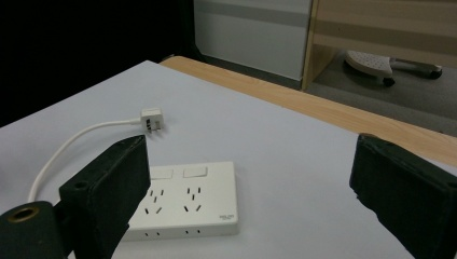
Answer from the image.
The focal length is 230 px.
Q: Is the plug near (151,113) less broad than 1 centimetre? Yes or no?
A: No
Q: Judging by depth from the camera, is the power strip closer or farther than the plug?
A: closer
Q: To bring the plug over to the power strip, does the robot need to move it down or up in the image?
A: down
